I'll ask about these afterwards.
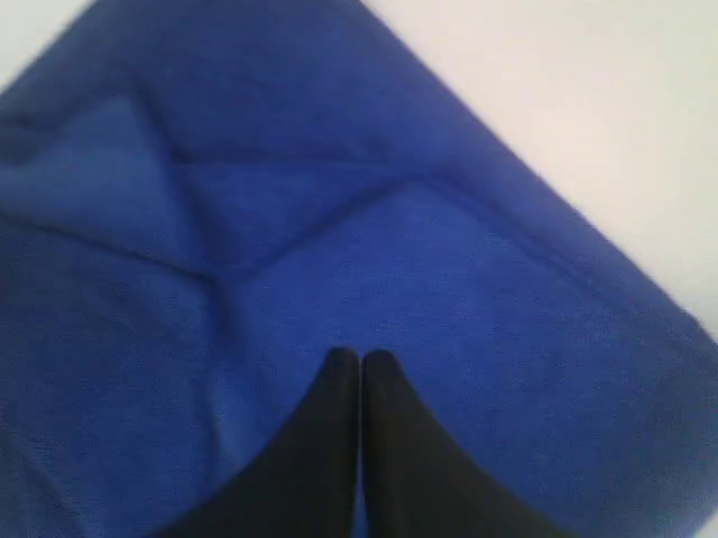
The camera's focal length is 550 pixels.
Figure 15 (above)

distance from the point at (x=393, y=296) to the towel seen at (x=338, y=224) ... 3.5 centimeters
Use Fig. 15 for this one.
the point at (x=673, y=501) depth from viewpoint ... 19.4 centimeters
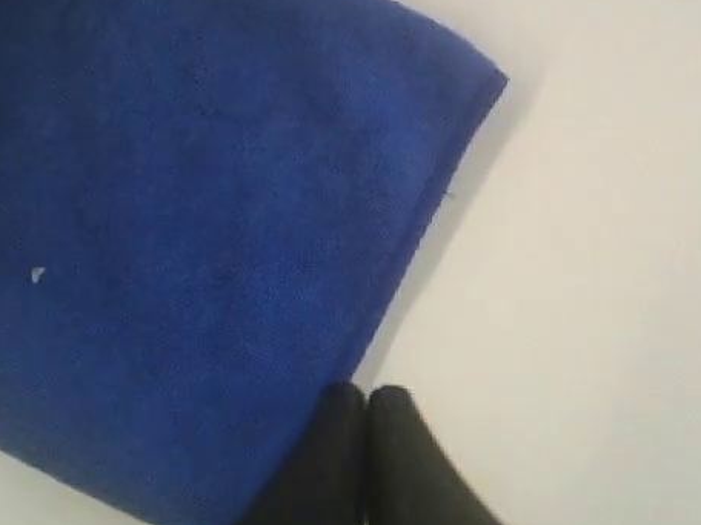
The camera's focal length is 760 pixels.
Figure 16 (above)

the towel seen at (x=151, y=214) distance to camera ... 23.3 centimeters
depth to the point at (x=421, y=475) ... 8.9 centimeters
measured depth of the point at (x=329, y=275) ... 22.7 centimeters
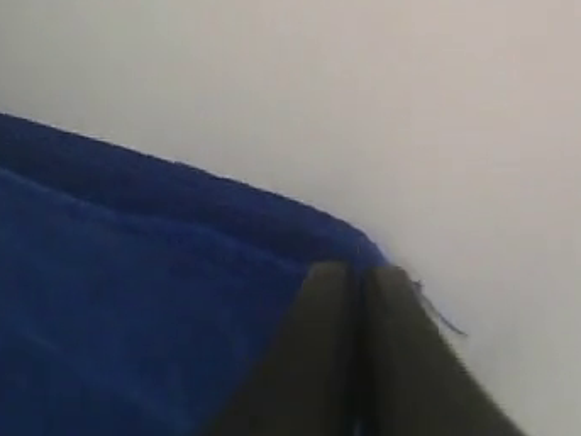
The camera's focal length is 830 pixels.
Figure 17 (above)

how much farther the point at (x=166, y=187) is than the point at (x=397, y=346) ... 12.1 centimeters
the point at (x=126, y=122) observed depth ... 22.4 centimeters
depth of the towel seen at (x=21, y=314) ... 22.0 centimeters
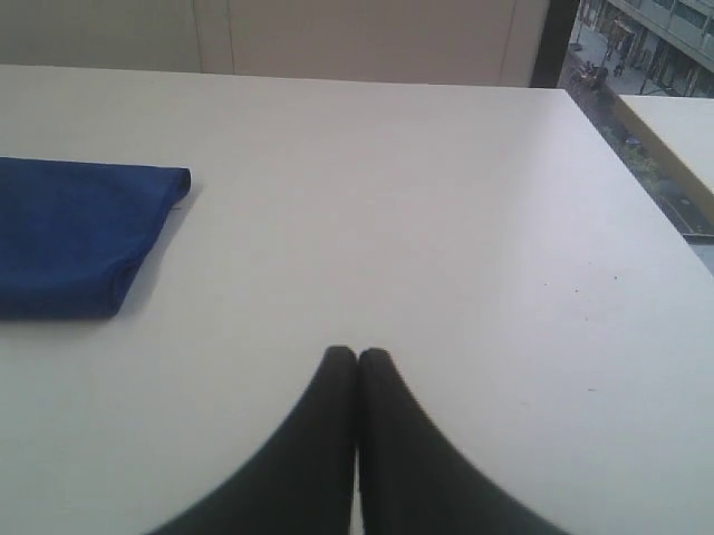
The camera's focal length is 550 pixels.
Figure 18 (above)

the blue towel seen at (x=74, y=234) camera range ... 39.8 centimeters
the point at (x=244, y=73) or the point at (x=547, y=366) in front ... the point at (x=547, y=366)
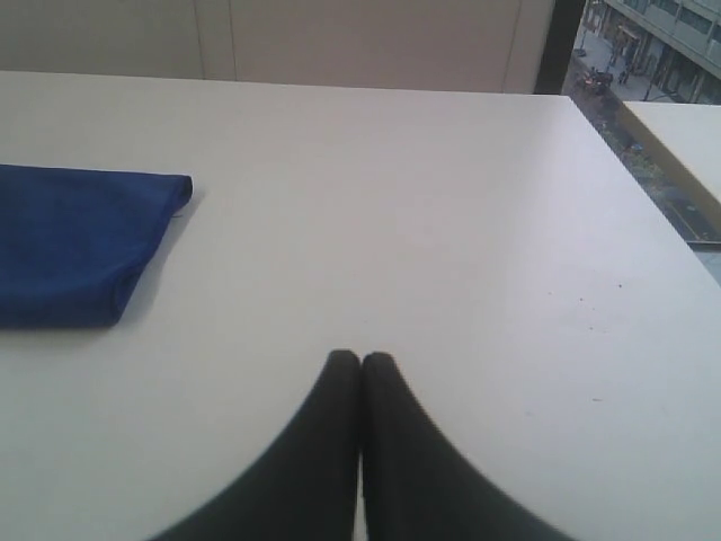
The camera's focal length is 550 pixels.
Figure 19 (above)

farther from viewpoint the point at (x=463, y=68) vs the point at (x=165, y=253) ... the point at (x=463, y=68)
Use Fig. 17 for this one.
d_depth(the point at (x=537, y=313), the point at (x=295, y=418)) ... 10.5 centimeters
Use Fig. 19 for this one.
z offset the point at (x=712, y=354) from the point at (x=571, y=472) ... 6.5 centimeters
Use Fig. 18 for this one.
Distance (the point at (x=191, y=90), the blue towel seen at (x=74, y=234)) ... 30.8 centimeters
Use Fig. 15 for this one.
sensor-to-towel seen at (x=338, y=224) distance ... 21.2 centimeters
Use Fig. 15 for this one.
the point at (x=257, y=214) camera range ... 21.5 centimeters
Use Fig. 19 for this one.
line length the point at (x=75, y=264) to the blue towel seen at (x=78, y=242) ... 2.7 centimeters
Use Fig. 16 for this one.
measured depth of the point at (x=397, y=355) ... 23.8 centimeters
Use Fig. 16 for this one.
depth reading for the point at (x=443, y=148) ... 22.0 centimeters
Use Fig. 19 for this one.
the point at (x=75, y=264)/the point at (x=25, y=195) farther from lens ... the point at (x=25, y=195)
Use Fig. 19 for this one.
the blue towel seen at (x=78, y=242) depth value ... 40.0 centimeters
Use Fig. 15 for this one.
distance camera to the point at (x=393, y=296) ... 20.9 centimeters
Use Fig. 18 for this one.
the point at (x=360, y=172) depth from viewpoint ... 50.5 centimeters
